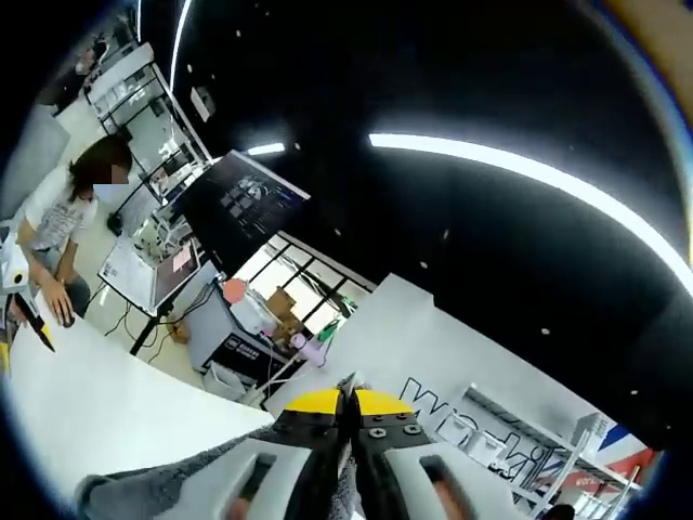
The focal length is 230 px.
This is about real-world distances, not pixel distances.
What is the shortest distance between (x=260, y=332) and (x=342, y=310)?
6.185 feet

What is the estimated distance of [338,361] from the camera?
2871 mm

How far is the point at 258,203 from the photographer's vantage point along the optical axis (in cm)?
66.6

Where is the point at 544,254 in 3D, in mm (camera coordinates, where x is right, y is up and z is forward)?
(1817, 234, 1526)

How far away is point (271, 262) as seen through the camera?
5227mm

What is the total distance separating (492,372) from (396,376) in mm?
1286

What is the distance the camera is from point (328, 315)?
408.1 centimetres

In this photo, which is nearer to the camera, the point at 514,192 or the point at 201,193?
the point at 201,193

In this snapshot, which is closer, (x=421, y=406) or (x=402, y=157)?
(x=402, y=157)

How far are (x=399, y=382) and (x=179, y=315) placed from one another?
2826 millimetres

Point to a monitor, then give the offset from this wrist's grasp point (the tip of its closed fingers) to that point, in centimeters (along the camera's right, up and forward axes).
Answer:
(245, 205), offset (-34.9, 29.9, 54.3)

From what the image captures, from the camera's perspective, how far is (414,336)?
2.882 m

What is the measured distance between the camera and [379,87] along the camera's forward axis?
145.6cm

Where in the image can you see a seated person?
(65, 222)

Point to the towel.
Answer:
(162, 488)

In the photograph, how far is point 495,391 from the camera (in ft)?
7.212

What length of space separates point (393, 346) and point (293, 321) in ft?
4.420

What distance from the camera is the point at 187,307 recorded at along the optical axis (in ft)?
7.500

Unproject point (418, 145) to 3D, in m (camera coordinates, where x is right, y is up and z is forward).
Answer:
(0.470, 0.889, 1.281)

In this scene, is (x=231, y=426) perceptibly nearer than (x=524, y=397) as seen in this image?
Yes
